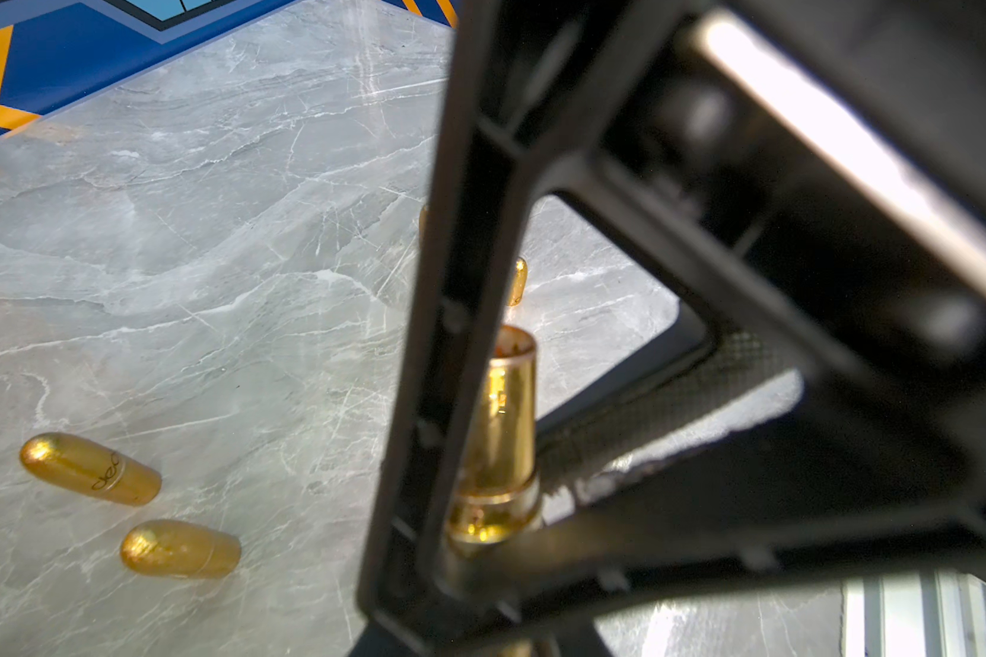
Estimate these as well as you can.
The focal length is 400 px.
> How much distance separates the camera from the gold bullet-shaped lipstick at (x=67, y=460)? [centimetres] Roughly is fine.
17
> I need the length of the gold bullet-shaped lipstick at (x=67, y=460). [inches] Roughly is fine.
3
